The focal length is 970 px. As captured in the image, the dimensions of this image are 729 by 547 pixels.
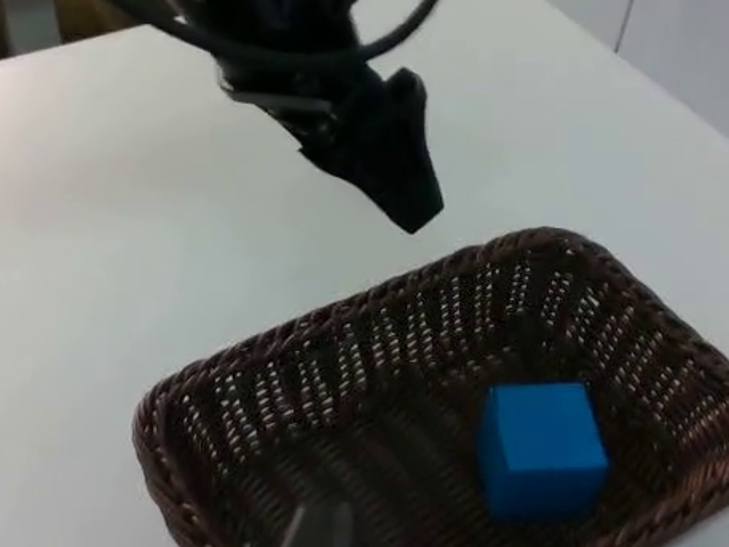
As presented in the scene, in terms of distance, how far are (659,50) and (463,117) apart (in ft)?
0.58

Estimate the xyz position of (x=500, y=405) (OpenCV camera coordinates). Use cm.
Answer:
(6.9, 6.7, 49.2)

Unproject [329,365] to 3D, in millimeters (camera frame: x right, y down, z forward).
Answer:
(-19, 51, 529)

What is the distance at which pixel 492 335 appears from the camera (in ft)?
1.96

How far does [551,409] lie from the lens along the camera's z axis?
19.43 inches

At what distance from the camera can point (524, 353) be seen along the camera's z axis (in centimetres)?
59.7

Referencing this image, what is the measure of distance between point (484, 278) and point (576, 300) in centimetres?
6.1

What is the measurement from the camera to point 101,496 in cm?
51.3

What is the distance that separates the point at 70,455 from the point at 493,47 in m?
0.52

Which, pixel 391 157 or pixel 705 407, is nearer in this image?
pixel 391 157

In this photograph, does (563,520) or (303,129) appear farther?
(563,520)

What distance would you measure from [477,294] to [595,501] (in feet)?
0.44

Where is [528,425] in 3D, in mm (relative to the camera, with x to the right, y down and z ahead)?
(82, 76, 486)

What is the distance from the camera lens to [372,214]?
0.69 metres

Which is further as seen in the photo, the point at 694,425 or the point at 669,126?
the point at 669,126

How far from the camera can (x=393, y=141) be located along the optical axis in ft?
1.31

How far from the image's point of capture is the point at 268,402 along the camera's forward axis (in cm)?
51.8

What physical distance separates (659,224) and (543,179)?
8.9 cm

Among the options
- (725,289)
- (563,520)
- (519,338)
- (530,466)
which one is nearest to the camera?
(530,466)

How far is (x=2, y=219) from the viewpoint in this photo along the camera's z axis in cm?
65.6

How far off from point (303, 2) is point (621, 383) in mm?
304

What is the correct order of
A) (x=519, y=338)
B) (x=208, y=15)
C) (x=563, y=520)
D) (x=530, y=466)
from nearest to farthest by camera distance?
(x=208, y=15) → (x=530, y=466) → (x=563, y=520) → (x=519, y=338)

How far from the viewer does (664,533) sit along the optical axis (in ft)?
1.48
